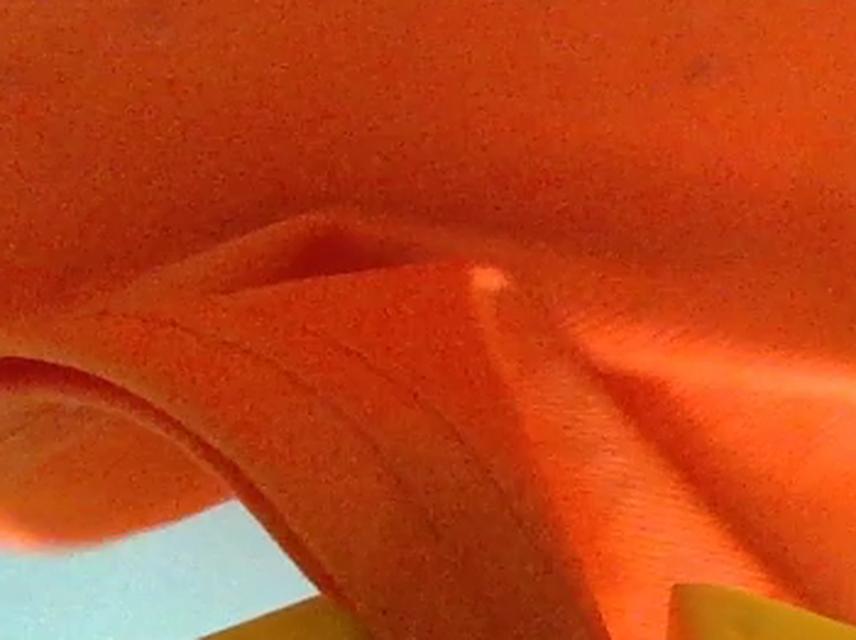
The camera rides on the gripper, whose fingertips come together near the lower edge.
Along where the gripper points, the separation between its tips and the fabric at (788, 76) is 63 millimeters.
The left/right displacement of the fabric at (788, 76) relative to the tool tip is 36 millimeters right.
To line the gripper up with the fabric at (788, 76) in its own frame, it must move 39 millimeters up.
